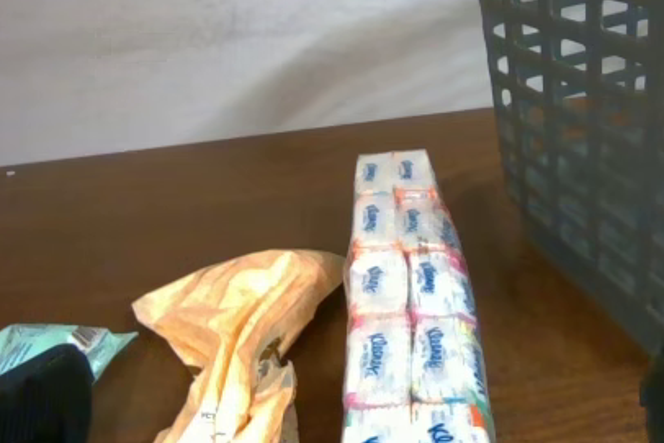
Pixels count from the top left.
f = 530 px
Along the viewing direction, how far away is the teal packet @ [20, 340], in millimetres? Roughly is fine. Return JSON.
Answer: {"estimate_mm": 307}
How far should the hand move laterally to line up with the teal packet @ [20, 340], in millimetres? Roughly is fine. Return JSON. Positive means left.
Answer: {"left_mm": 214}
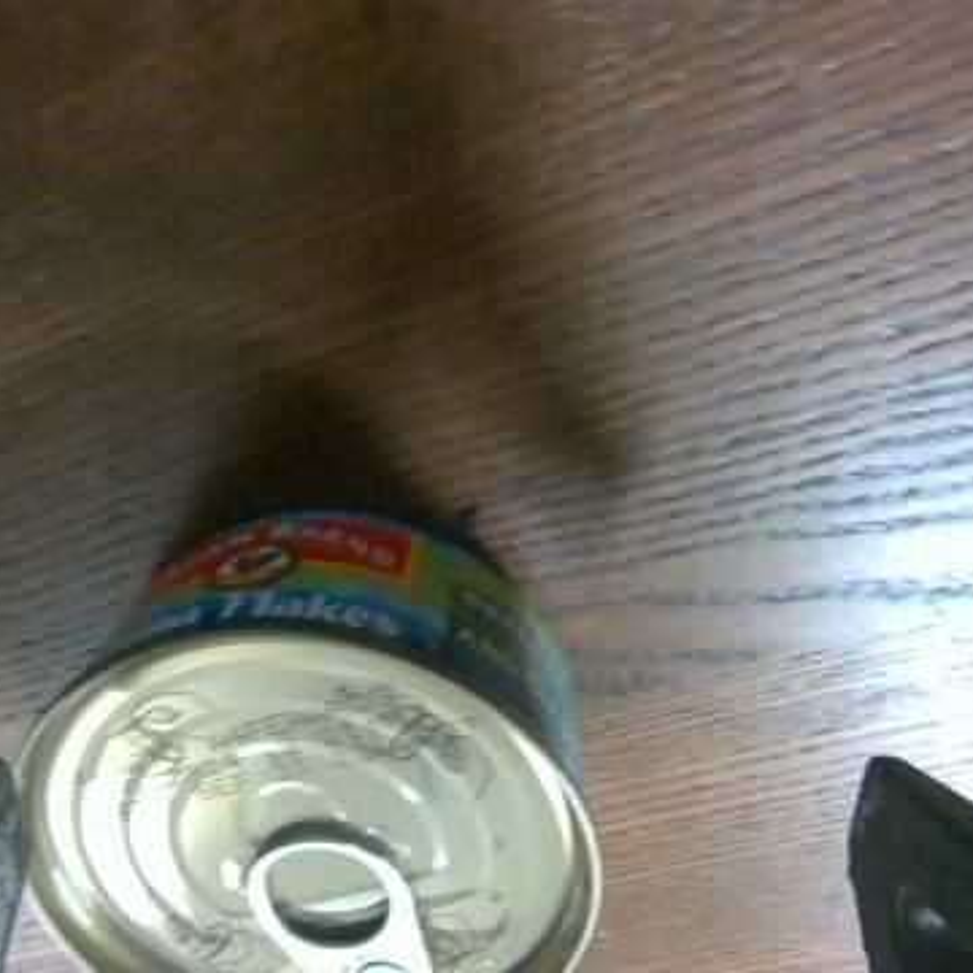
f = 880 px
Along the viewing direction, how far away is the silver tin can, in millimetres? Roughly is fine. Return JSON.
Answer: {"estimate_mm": 100}
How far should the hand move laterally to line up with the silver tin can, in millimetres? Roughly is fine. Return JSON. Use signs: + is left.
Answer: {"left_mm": 13}
